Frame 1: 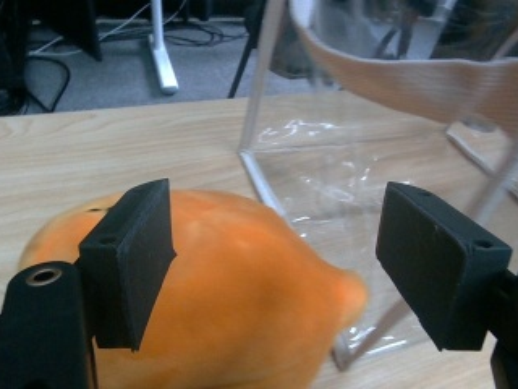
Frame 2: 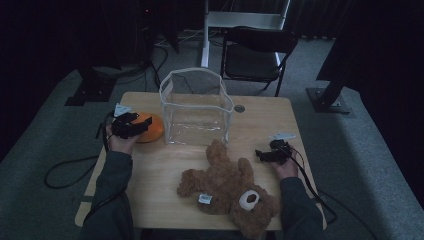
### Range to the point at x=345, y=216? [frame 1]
11.7 inches

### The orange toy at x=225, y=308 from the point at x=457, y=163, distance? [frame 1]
13.3 inches

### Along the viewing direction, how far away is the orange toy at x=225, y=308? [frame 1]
4.8 inches

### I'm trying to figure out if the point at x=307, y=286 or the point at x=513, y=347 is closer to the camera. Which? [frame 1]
the point at x=513, y=347

